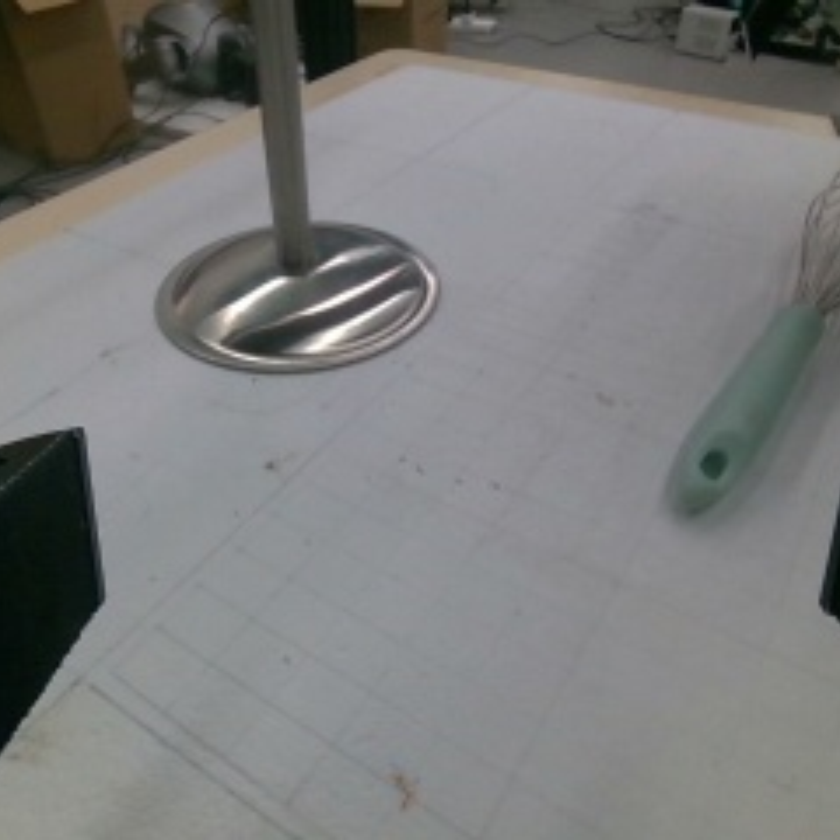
The distance between the lens and the whisk handle is 28.5 centimeters.
A grasp on the whisk handle requires a jaw opening of about 2.2 centimeters.
